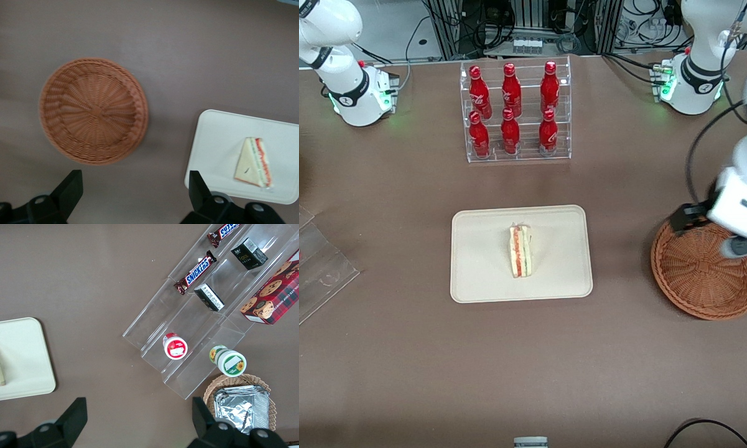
After going 70 cm forward, am I still short of the reddish-brown woven basket at column 93, row 109? True or false?
Answer:
false
How far to the left or right of where the gripper is pointing is the cream tray at column 217, row 140, in cm? Just the number. Positive means right.
Answer:
+21.7
gripper to the reddish-brown woven basket at column 93, row 109: go left or go right?
Answer:
left
Checking: how far is the cream tray at column 217, row 140 from my camera right now, in cm? Just the number.
Answer:
55.3
